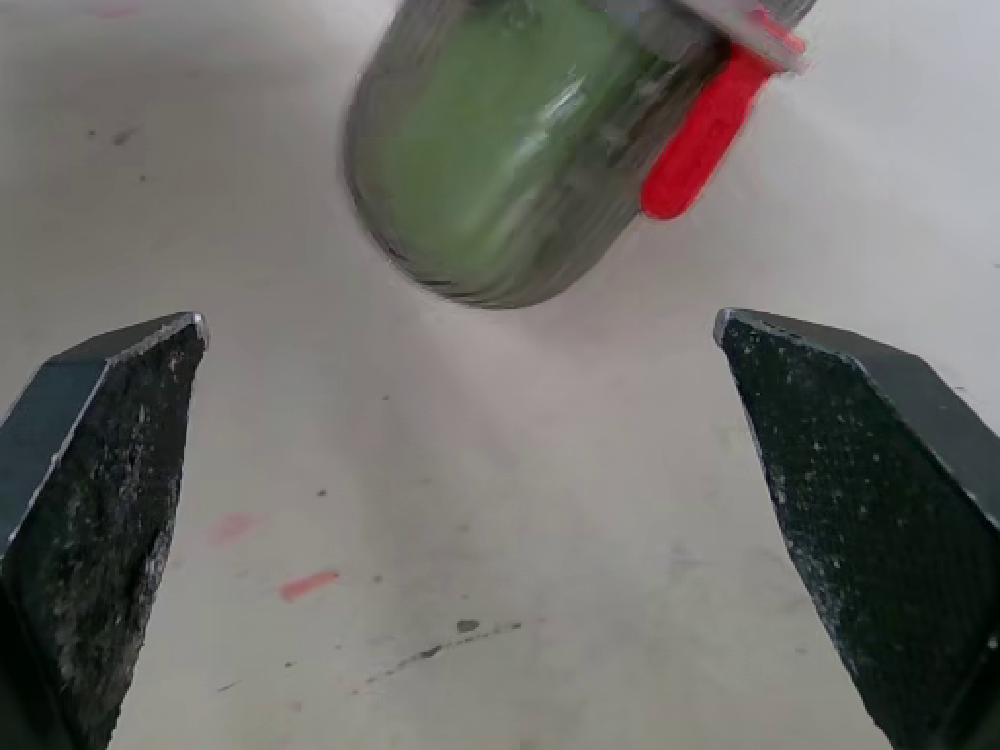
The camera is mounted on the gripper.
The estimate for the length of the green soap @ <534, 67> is 5.6 cm.
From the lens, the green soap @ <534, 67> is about 13.2 cm away.
